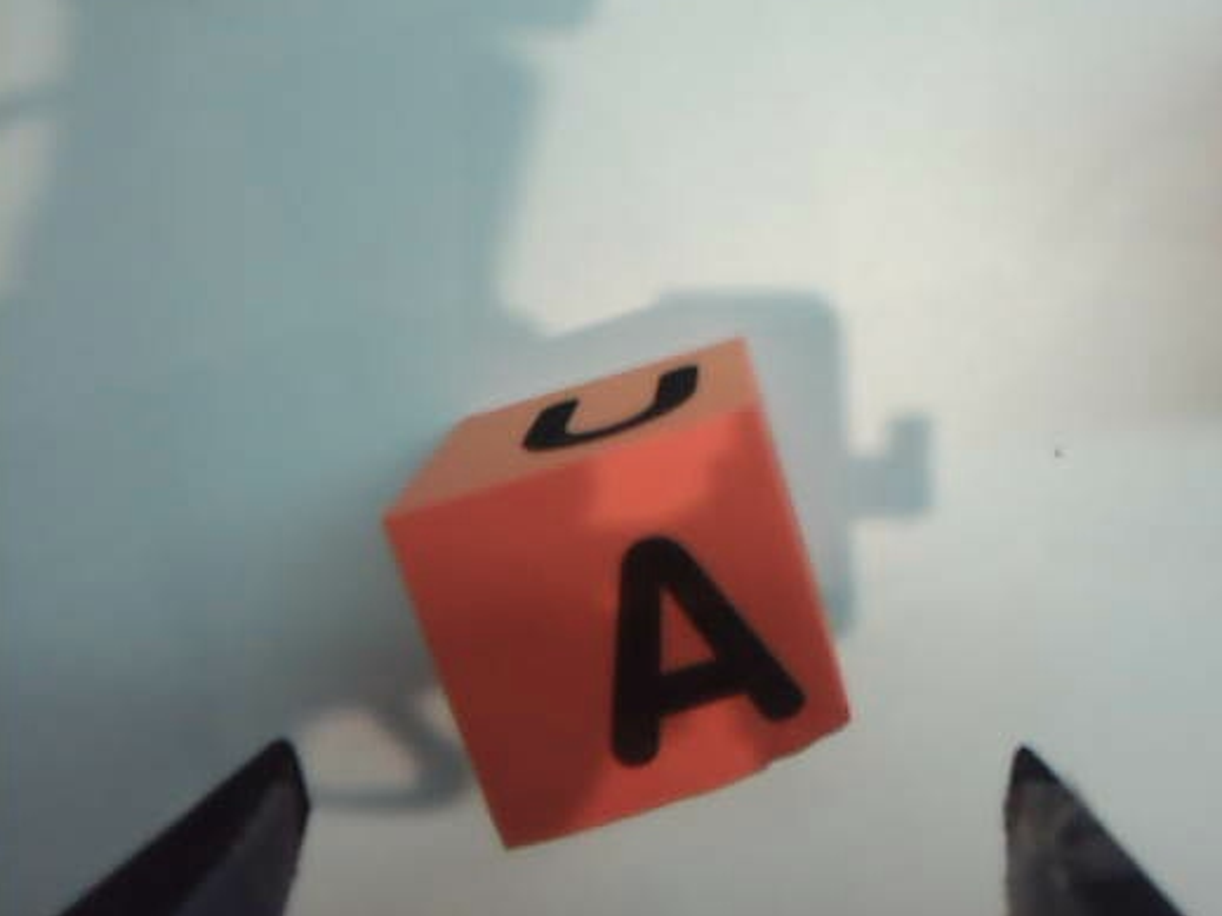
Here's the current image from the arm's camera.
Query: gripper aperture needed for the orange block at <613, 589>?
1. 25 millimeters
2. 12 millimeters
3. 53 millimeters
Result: 3. 53 millimeters
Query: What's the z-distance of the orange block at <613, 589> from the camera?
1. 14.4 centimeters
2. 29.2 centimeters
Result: 1. 14.4 centimeters
